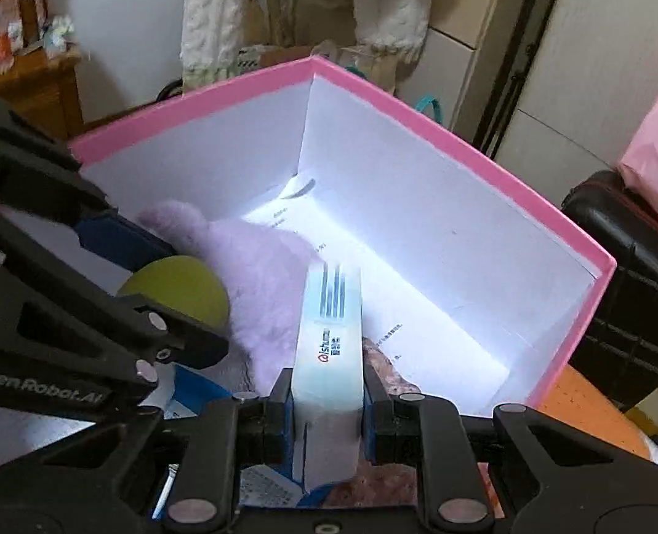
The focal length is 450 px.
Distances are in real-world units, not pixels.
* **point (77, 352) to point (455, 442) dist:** 8.4 cm.
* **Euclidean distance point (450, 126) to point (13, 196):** 111.0 cm.
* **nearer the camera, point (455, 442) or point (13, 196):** Point (455, 442).
